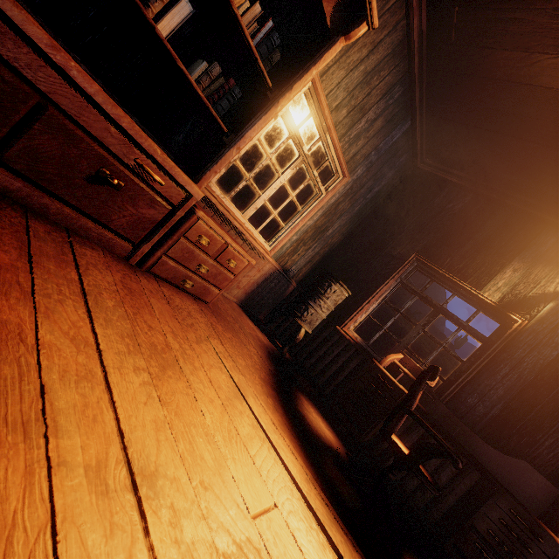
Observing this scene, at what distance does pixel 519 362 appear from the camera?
3.25 meters

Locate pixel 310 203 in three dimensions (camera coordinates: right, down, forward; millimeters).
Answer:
(436, -1075, 3930)

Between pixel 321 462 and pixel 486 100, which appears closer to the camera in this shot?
pixel 321 462

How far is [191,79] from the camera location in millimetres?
1847

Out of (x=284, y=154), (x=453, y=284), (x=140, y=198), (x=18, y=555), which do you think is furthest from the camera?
(x=284, y=154)

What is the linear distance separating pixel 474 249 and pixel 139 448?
14.9 feet

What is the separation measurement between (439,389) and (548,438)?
1.03 m

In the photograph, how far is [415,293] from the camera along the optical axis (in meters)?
4.06

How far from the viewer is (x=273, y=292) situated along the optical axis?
462 cm

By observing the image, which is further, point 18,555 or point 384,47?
point 384,47

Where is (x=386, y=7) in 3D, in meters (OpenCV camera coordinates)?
(1.10, -2.80, 2.88)

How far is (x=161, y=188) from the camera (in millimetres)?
2031

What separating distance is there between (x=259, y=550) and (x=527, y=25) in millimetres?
4301

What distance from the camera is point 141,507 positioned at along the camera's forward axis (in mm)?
821

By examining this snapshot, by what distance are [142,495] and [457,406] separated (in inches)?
143

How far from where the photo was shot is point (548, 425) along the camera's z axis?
116 inches

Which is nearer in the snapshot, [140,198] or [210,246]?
[140,198]

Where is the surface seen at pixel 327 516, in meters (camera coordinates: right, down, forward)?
(0.26, 1.30, 1.53)

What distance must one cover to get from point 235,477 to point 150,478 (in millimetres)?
451

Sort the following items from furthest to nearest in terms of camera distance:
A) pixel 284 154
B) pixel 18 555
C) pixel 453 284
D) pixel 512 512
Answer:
pixel 284 154 → pixel 453 284 → pixel 512 512 → pixel 18 555

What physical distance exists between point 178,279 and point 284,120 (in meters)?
1.99

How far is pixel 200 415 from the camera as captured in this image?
1.39m

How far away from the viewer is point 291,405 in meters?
2.56
